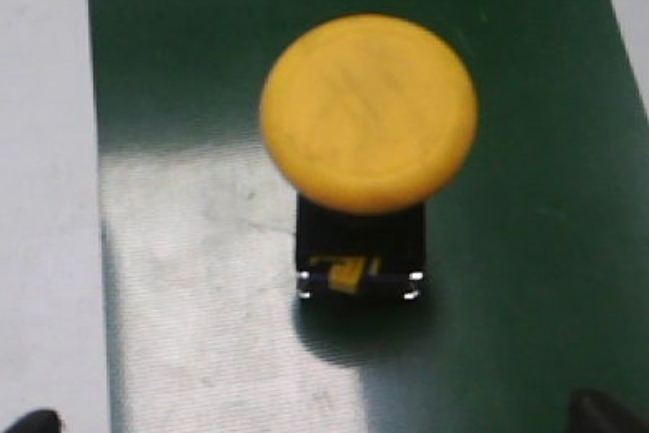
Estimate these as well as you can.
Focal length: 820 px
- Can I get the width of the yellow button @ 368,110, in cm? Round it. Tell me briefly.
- Width-wise, the yellow button @ 368,110 comes in at 4 cm.
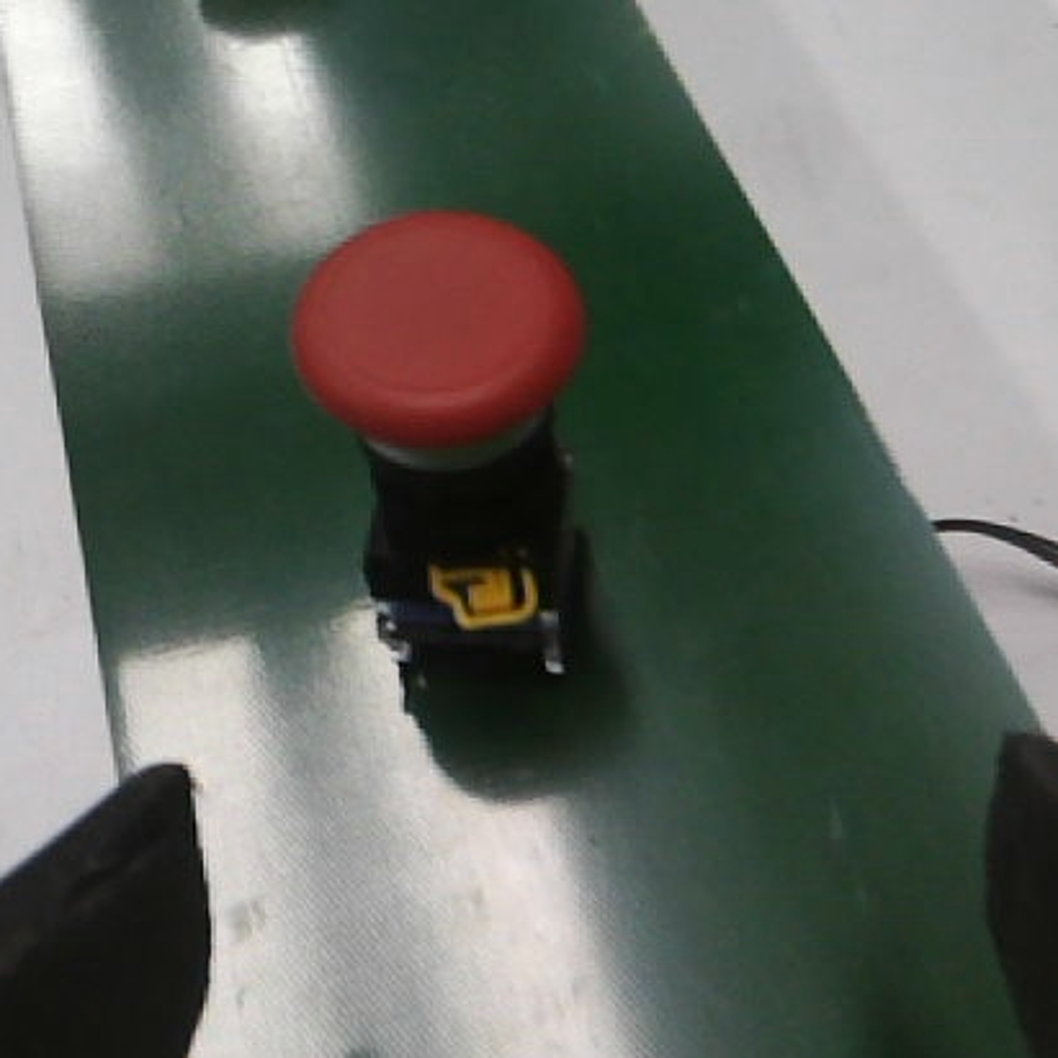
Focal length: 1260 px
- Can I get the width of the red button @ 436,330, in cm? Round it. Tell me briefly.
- Width-wise, the red button @ 436,330 comes in at 3 cm.
